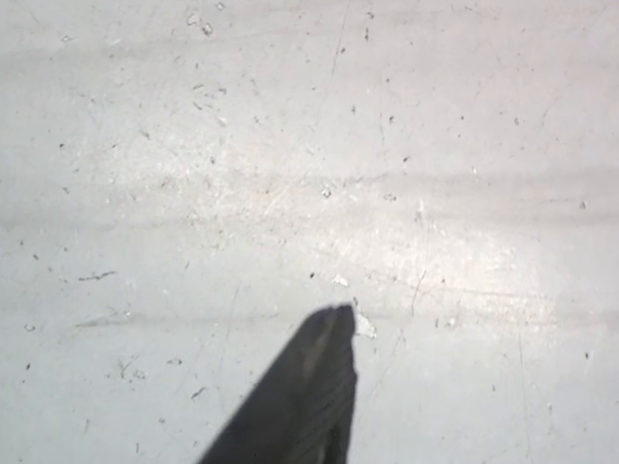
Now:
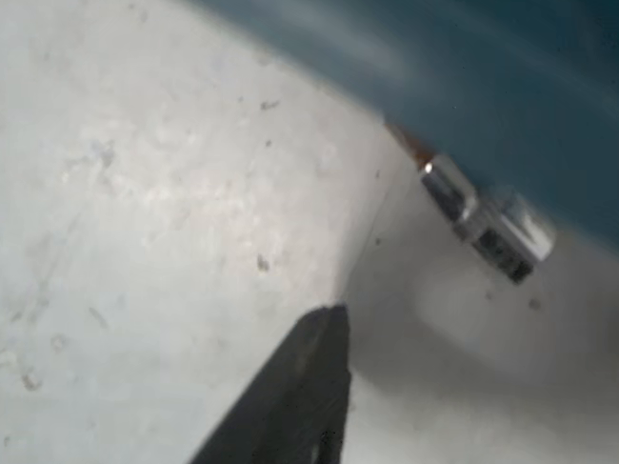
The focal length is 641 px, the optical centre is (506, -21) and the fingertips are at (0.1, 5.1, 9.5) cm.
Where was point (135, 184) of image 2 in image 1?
out of view
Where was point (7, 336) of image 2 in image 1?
[193, 7]
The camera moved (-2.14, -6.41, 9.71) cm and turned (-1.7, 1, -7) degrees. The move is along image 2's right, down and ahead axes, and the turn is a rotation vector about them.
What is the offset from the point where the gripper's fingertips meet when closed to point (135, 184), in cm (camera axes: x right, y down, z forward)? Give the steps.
In image 1: out of view, so can't triangulate
Depth ≈ 9.9 cm
Right of the camera ≈ -5.8 cm
Down from the camera ≈ 3.0 cm
From the fingertips = (right, down, depth) - fingertips = (-5.8, 3.0, 9.9) - (0.1, 5.1, 9.5) = (-5.9, -2.1, 0.4) cm
Between the fingers? no
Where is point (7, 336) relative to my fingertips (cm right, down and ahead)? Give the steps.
In image 1: (193, 7)
Lens distortion: small
Without the rotation = (193, 7) rotated by (1.7, -1, 7) degrees = (179, -51)
Shift in y = -51 - 336 = -387 px
Pixels from centre = -51 - (-21) = -30 px
Depth = (focal length * move down - pixels from centre * move ahead) / shift = (641 * (-6.41) - (-30) * 9.71) / (-387) = (-4108.81 - (-291.3)) / (-387) = -3817.51 / (-387) = 9.9 cm
Right of the camera ≈ -7.7 cm
Down from the camera ≈ 5.2 cm
From the fingertips = (right, down, depth) - fingertips = (-7.7, 5.2, 9.9) - (0.1, 5.1, 9.5) = (-7.8, 0.1, 0.4) cm
Between the fingers? no
